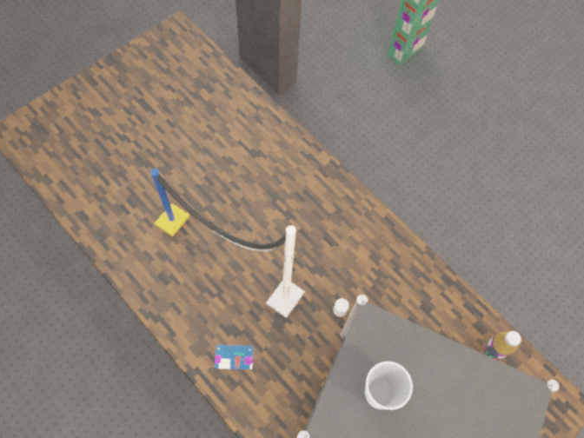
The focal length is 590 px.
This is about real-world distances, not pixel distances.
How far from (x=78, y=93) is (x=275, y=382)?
96.4 centimetres

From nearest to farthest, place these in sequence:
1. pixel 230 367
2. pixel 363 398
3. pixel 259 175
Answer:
pixel 363 398
pixel 230 367
pixel 259 175

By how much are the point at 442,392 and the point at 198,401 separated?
1058 millimetres

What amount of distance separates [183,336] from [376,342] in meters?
0.507

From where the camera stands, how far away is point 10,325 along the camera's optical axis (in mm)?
2010

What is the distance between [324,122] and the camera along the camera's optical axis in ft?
7.812

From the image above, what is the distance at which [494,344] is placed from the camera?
4.339 ft

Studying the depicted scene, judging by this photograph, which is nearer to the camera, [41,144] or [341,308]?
[341,308]

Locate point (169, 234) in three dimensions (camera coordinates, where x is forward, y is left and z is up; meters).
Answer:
(1.504, 0.306, -0.038)

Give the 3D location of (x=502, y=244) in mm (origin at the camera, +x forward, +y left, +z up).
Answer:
(2187, -784, -95)

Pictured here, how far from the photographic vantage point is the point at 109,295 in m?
2.062

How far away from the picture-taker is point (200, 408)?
191.8 centimetres

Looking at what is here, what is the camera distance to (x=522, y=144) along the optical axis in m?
2.370

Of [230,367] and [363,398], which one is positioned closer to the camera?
[363,398]

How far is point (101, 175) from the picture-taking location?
5.161 feet

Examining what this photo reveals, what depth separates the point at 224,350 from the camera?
54.91 inches

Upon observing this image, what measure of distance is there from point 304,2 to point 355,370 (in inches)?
77.98
